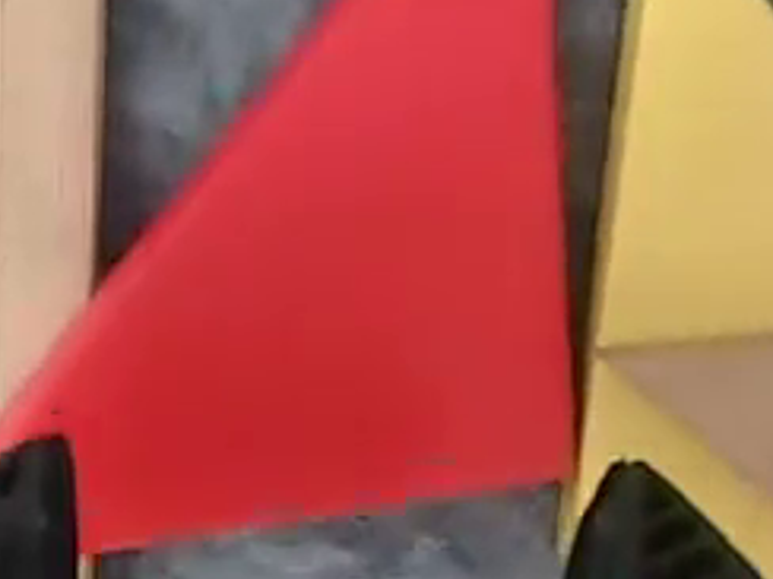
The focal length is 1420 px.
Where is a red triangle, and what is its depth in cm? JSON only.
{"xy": [331, 340], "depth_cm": 14.1}
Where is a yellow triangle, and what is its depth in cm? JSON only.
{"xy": [761, 213], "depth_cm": 14.3}
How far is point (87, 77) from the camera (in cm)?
14.4
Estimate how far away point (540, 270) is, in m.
0.142
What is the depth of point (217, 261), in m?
0.139
